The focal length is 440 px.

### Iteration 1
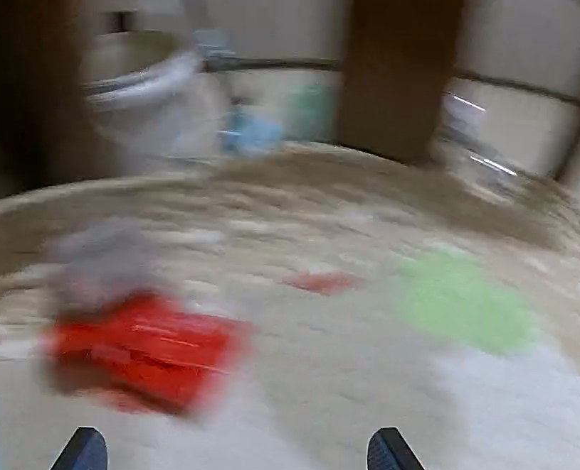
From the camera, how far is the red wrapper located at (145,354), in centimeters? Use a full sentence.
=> The depth of the red wrapper located at (145,354) is 17.5cm.
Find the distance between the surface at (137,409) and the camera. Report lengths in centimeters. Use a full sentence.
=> In this image, the depth of the surface at (137,409) is roughly 17.0cm.
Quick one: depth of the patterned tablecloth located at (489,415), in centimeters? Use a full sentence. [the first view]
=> The depth of the patterned tablecloth located at (489,415) is 18.6cm.

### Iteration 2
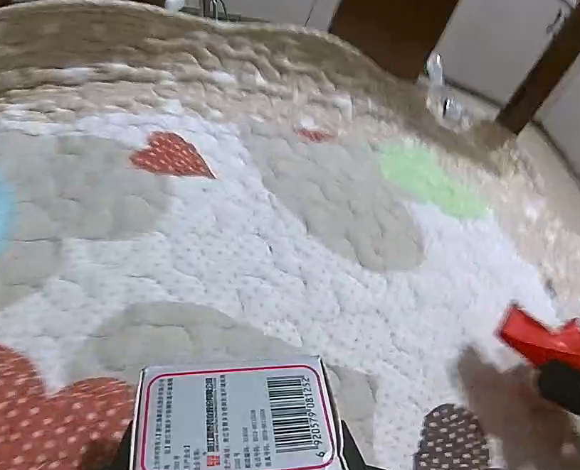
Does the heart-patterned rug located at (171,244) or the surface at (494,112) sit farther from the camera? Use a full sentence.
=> When the heart-patterned rug located at (171,244) and the surface at (494,112) are compared by camera distance, the farther is the surface at (494,112).
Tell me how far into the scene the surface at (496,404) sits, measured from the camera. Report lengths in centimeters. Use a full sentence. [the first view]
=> Measured from the camera, the surface at (496,404) is 19.0cm away.
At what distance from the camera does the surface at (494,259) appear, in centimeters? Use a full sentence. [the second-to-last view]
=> The surface at (494,259) has a depth from the camera of 27.2cm.
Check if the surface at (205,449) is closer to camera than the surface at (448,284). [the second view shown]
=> Yep
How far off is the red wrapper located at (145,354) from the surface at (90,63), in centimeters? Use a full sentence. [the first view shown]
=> The surface at (90,63) and the red wrapper located at (145,354) are 13.5cm apart.
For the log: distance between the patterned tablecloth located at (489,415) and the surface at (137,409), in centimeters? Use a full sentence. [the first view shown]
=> The Euclidean distance from the patterned tablecloth located at (489,415) to the surface at (137,409) measures 16.8cm.
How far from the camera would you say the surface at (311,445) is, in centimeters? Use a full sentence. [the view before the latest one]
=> From the lens, the surface at (311,445) is about 16.9cm away.
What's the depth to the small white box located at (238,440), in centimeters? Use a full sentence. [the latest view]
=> The small white box located at (238,440) is at a depth of 8.6cm.
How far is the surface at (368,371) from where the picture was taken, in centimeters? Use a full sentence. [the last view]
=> The estimated depth of the surface at (368,371) from the camera is 17.5cm.
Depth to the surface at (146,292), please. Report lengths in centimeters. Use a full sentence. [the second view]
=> The distance between the lens and the surface at (146,292) is 15.9cm.
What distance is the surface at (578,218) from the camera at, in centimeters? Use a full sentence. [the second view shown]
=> The surface at (578,218) lies at roughly 165.6cm from the camera.
